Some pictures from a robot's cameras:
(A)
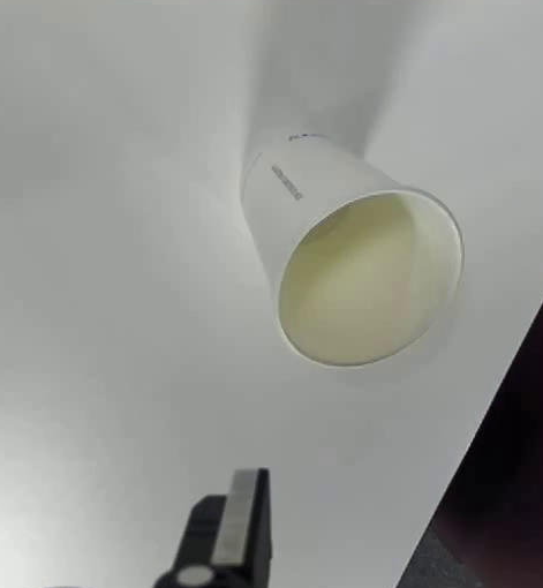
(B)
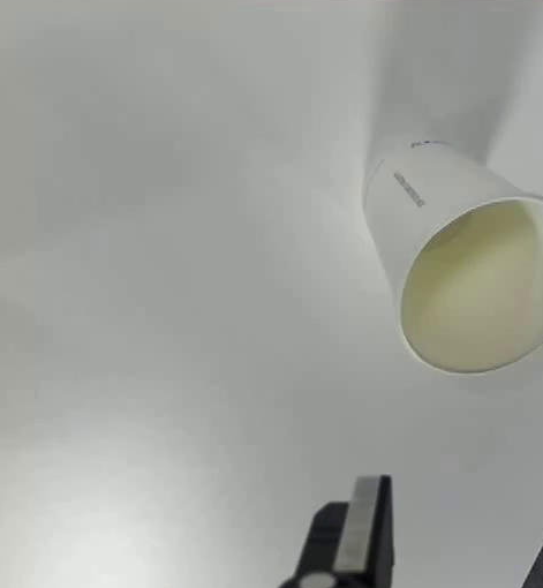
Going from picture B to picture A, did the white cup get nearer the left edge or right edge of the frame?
left edge

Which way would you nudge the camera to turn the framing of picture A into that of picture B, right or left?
left

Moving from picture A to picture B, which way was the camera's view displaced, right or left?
left

